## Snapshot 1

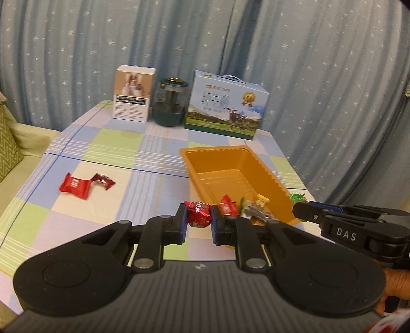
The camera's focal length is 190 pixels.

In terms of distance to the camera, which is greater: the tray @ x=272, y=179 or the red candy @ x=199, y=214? the tray
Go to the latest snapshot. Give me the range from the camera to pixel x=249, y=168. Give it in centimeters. approximately 51.9 cm
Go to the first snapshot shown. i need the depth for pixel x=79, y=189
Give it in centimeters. approximately 34.5 cm
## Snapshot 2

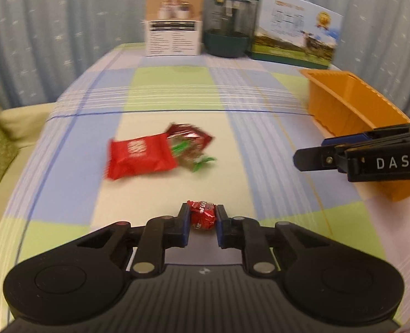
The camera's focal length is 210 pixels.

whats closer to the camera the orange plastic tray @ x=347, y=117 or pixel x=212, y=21 the orange plastic tray @ x=347, y=117
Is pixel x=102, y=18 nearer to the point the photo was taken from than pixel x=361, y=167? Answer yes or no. no
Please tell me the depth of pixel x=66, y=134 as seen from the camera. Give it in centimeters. approximately 23.0 cm
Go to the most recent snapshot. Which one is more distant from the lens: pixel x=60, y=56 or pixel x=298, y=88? pixel x=60, y=56
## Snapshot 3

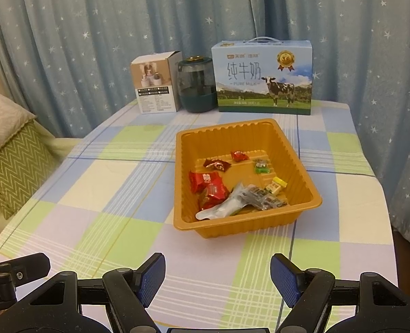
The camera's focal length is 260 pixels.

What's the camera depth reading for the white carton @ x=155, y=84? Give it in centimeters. approximately 77.9 cm
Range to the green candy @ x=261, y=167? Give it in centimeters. approximately 50.3 cm
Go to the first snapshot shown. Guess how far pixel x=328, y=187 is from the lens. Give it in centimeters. approximately 111.0 cm
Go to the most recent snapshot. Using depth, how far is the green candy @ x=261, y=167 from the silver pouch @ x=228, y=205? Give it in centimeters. approximately 12.8 cm
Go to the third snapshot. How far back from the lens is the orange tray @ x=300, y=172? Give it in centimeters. approximately 39.6 cm
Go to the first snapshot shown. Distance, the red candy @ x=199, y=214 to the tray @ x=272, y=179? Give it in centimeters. approximately 36.7 cm
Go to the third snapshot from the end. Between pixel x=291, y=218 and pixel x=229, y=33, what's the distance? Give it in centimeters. approximately 68.9 cm
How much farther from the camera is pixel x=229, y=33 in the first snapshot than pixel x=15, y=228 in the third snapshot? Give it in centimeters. 14.3 cm
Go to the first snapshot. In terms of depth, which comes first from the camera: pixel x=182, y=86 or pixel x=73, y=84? pixel x=182, y=86
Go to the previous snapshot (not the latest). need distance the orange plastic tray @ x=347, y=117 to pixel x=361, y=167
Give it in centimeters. approximately 16.5 cm
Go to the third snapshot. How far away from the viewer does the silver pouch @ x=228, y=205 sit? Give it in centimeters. approximately 41.7 cm
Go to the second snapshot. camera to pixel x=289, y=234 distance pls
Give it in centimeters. approximately 8.2 cm
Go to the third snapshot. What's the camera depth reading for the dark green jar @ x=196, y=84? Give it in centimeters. approximately 74.5 cm
